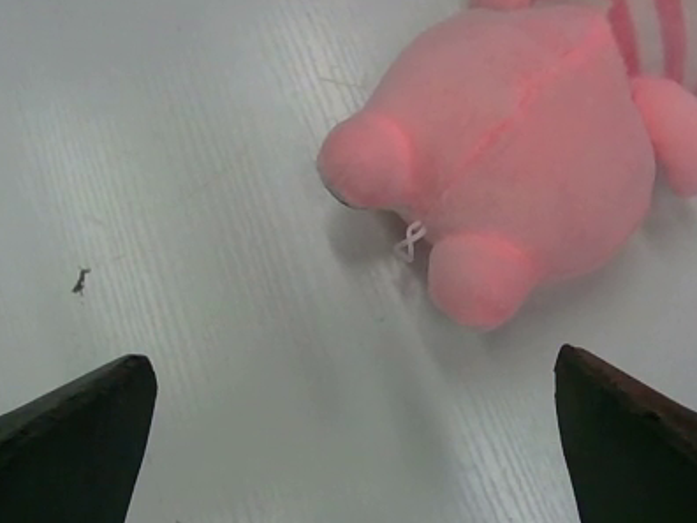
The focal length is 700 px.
Find the distance between the spot at pixel (x=419, y=50) and the camera.
Answer: 26.7cm
Which of these is closer to the viewer: the spot at pixel (x=564, y=103) or the spot at pixel (x=382, y=384)?
Answer: The spot at pixel (x=564, y=103)
20cm — is the spot at pixel (x=117, y=346) closer than that to the camera? (Y/N)
Answer: N
Which would the camera see as farther away: the spot at pixel (x=518, y=196) or the spot at pixel (x=6, y=25)?
Answer: The spot at pixel (x=6, y=25)
Give the depth of the spot at pixel (x=34, y=338) relative to the camera.
Answer: 31.5cm
